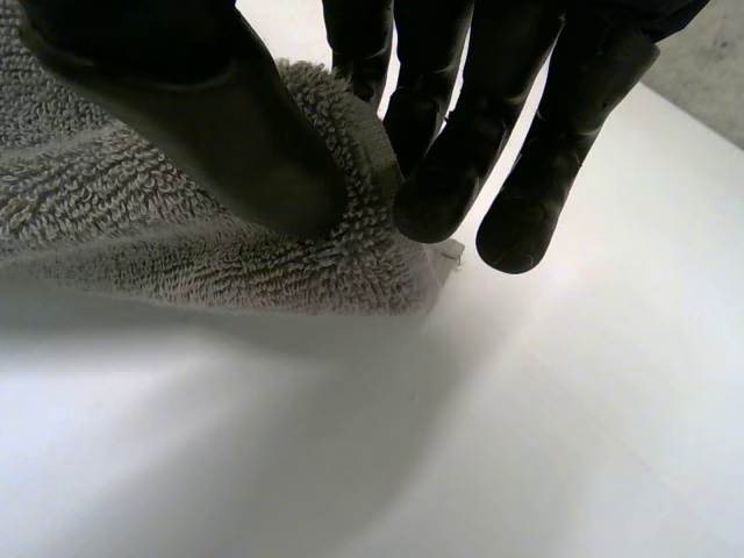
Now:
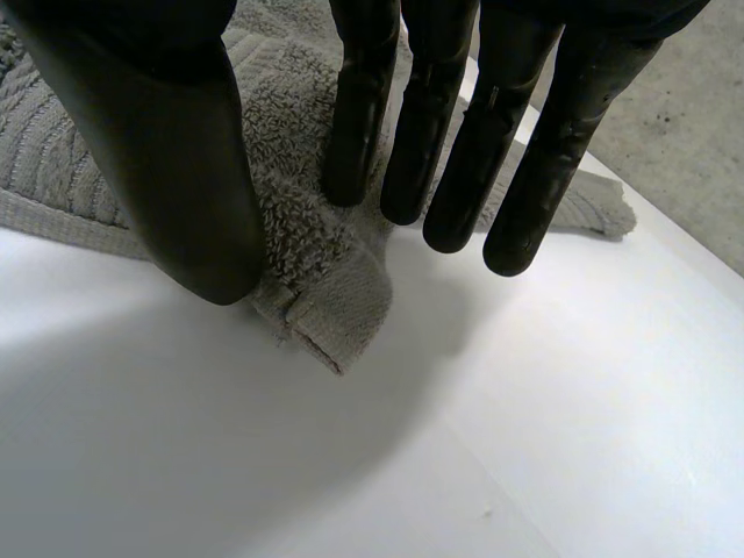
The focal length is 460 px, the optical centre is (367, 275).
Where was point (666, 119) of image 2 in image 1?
[723, 44]
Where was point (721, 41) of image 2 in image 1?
out of view
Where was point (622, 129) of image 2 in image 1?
[678, 59]
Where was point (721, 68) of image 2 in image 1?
out of view
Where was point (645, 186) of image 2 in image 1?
[703, 112]
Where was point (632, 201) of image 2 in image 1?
[687, 131]
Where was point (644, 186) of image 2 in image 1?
[702, 112]
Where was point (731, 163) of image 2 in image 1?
out of view
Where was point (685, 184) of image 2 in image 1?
out of view
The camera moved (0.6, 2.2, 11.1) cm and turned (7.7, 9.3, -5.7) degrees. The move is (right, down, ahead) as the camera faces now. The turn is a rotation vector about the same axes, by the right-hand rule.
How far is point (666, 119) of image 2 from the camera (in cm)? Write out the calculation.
In image 1: (723, 44)
Lens distortion: small
Corrected for the turn = (723, 44) rotated by (-7.7, -9.3, 5.7) degrees = (618, 163)
Shift in x = 618 - 666 = -48 px
Pixels from centre = 618 - 367 = 251 px
Depth = (focal length * move right - pixels from centre * move ahead) / shift = (460 * 0.6 - 251 * 11.1) / (-48) = (276 - 2786.1) / (-48) = -2510.1 / (-48) = 52.3 cm
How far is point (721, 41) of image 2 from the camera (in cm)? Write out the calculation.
In image 1: out of view, so can't triangulate
Depth by eye: about 47.7 cm
